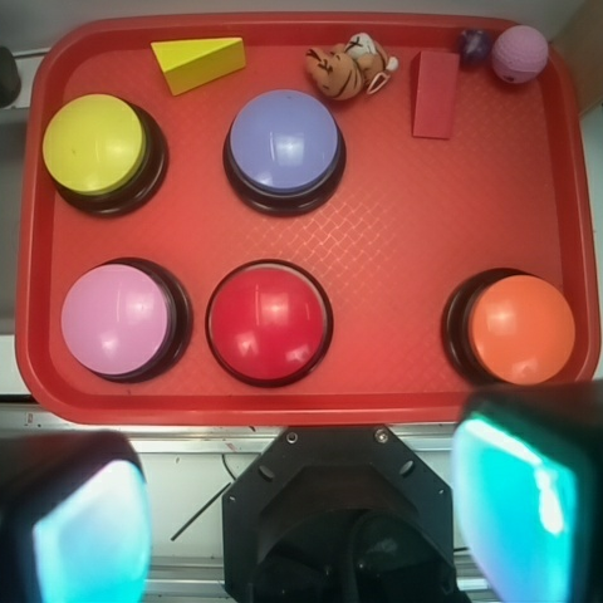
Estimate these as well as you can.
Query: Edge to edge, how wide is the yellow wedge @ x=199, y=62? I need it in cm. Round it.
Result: around 3 cm
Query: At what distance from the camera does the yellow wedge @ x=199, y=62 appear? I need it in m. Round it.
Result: around 0.28 m
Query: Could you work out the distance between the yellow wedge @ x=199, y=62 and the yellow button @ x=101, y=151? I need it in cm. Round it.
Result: around 9 cm
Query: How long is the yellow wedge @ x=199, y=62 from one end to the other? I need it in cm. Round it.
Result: around 6 cm
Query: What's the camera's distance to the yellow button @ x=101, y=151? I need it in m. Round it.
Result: around 0.27 m
